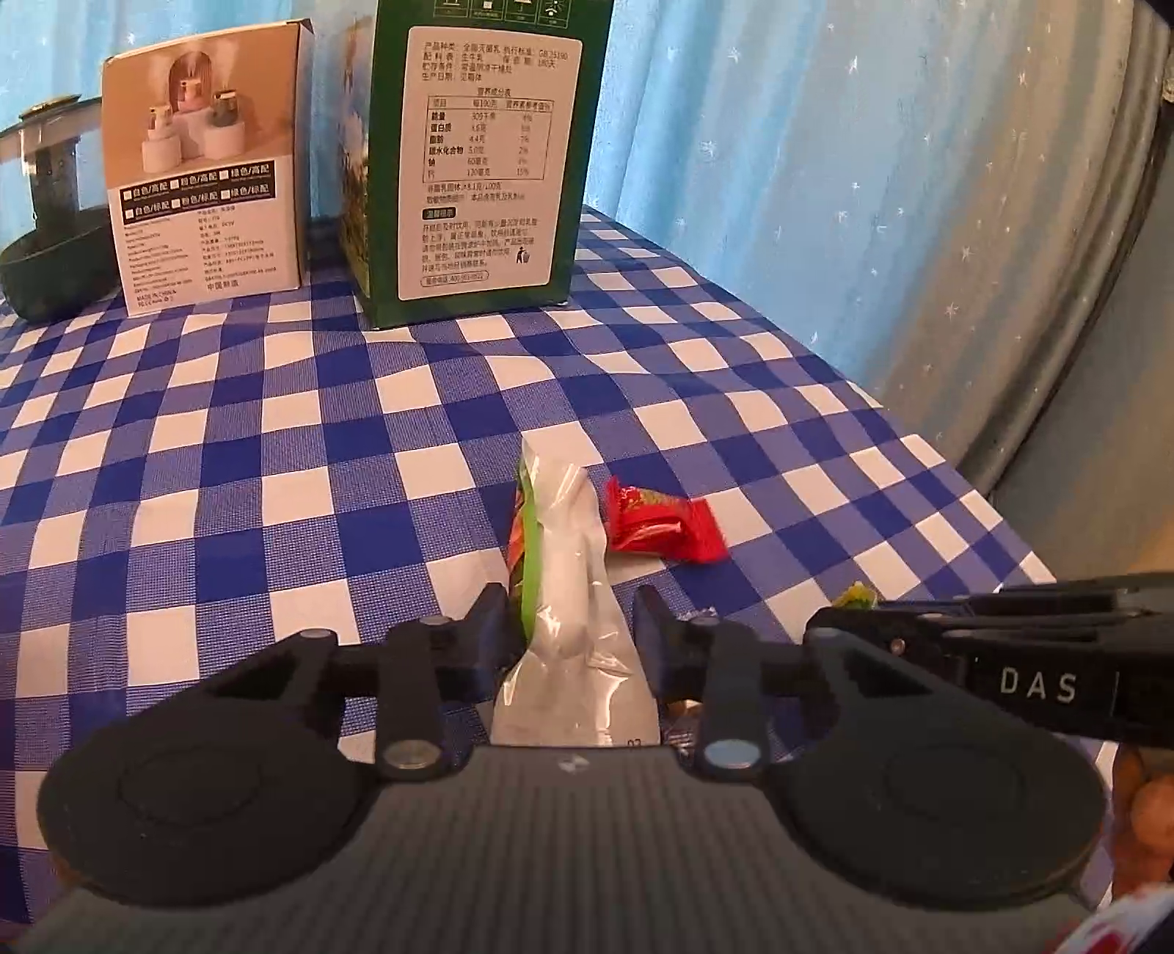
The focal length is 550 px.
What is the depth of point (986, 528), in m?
0.242
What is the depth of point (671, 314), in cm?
35.4
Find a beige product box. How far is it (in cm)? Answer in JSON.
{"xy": [206, 169], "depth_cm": 24.0}
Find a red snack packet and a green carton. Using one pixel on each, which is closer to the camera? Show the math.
Red snack packet: at (661, 522), depth ≈ 19.3 cm
Green carton: at (478, 155), depth ≈ 24.7 cm
Comparison: 19.3 < 24.7
Answer: red snack packet
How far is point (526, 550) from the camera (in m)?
0.156
